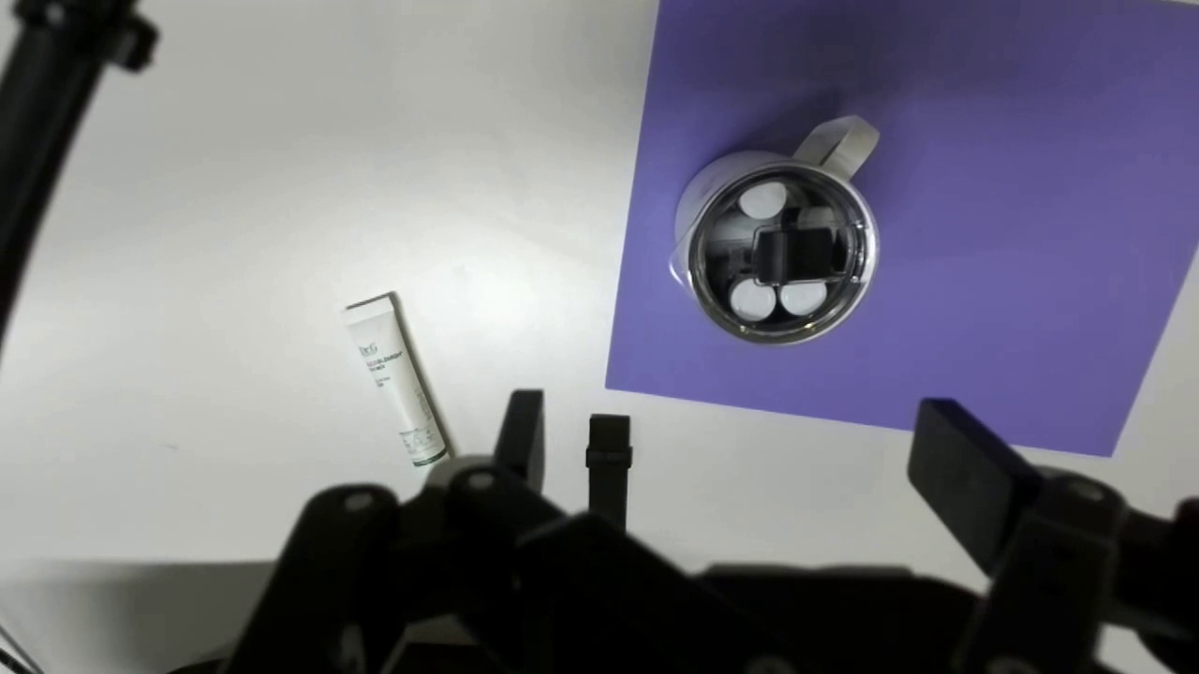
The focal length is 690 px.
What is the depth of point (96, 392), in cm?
45.7
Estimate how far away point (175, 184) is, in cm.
41.1
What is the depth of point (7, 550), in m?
0.501
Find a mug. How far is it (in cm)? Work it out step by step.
Pixel: (776, 226)
Edge pixels: (774, 153), (774, 344)
Apparent size = 344 − 153 = 191 px
Physical size ≈ 8.9 cm
Distance from the camera = focal length × physical size / apparent size = 690 × 8.9 / 191 = 32.2 cm
